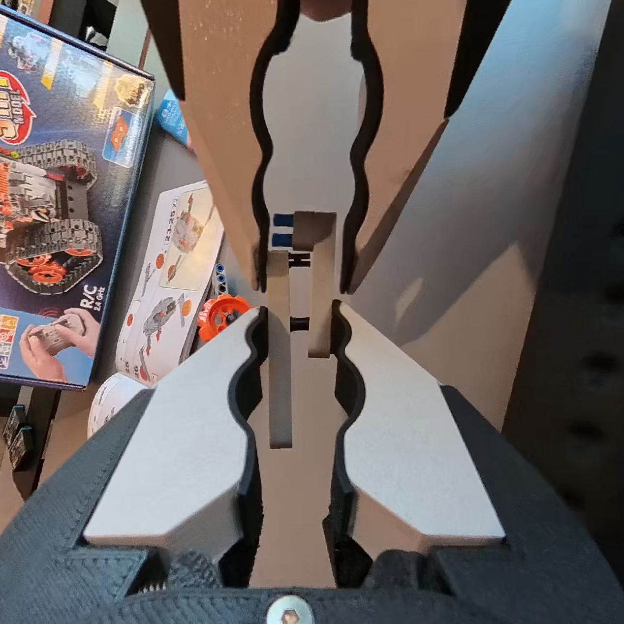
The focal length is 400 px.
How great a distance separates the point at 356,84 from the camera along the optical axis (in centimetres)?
25.6

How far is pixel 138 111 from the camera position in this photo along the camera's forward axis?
0.406 meters

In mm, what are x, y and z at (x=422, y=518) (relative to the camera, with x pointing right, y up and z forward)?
(18, -35, 64)

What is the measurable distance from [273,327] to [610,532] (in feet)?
0.389

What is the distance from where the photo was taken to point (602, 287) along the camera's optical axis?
129 millimetres

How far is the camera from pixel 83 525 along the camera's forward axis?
0.202 ft

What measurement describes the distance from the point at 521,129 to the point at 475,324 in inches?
3.40

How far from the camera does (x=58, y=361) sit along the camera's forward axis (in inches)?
14.38

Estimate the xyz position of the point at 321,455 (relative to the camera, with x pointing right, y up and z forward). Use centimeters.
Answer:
(0.5, -7.8, 20.7)

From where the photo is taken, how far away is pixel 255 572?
0.710ft

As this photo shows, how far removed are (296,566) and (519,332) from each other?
0.162 m

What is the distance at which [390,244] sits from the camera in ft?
0.691

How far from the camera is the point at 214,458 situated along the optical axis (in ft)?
0.243

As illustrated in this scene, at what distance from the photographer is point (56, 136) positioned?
37.4cm

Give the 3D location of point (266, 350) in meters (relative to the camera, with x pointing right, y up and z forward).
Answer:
(-0.015, -0.014, 0.132)
